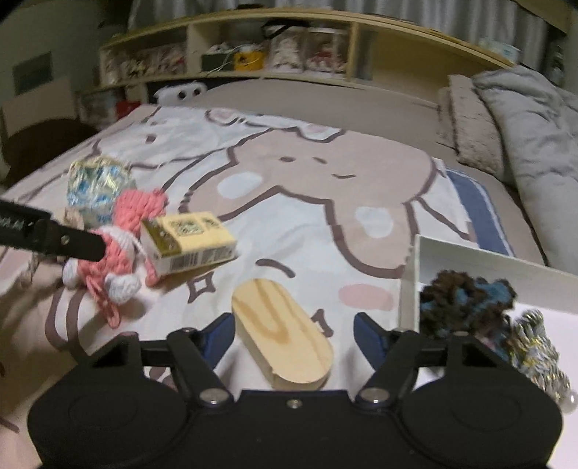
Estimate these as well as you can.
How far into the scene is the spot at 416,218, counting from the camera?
30.0 cm
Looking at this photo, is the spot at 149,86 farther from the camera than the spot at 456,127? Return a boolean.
true
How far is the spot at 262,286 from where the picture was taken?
20.2 cm
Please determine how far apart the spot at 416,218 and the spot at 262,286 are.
20.6 cm
